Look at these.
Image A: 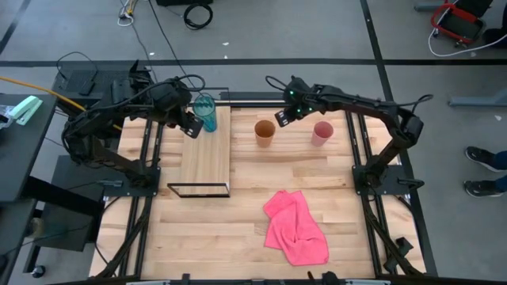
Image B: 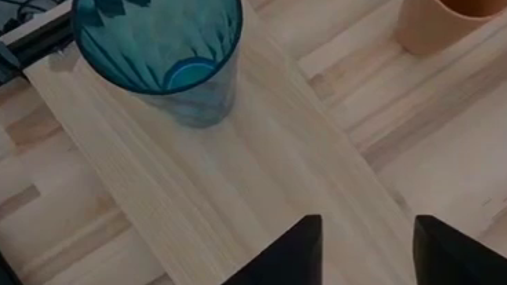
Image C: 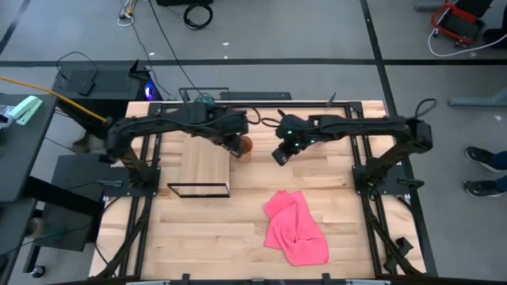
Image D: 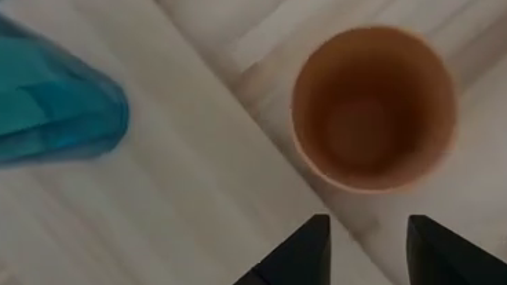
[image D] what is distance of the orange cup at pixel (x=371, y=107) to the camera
The camera sees the orange cup at pixel (x=371, y=107) at a depth of 332 mm.

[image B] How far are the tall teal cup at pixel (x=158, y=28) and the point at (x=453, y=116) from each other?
The straight-line distance between the tall teal cup at pixel (x=158, y=28) and the point at (x=453, y=116) is 305 mm.

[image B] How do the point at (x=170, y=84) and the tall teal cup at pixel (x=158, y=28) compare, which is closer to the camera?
Comparing the point at (x=170, y=84) and the tall teal cup at pixel (x=158, y=28), the smaller distance from the camera belongs to the tall teal cup at pixel (x=158, y=28).

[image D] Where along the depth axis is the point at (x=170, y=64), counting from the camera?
The picture puts the point at (x=170, y=64) at a depth of 321 mm.

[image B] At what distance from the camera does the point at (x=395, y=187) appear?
The z-distance from the camera to the point at (x=395, y=187) is 437 mm.

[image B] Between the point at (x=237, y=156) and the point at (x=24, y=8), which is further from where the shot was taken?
Of the pair the point at (x=24, y=8) and the point at (x=237, y=156), the one farther out is the point at (x=24, y=8).

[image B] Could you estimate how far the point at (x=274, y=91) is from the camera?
Measured from the camera, the point at (x=274, y=91) is 411 mm away.

